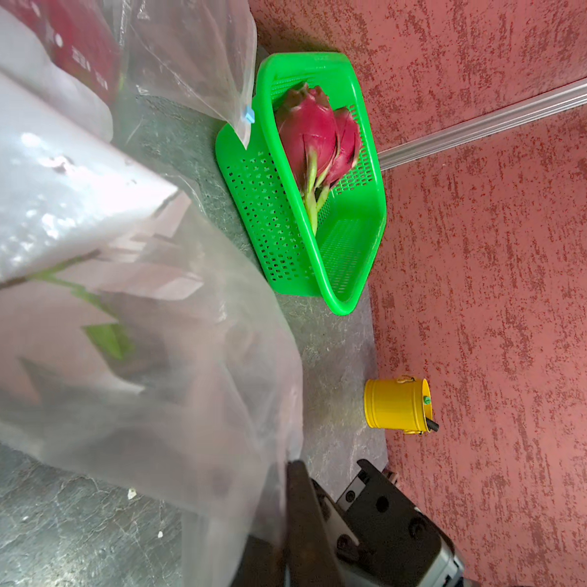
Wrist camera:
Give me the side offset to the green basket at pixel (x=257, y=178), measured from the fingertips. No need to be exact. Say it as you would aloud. Three centimetres to the left.
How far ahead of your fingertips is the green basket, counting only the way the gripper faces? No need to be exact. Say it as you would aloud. Twenty-eight centimetres.
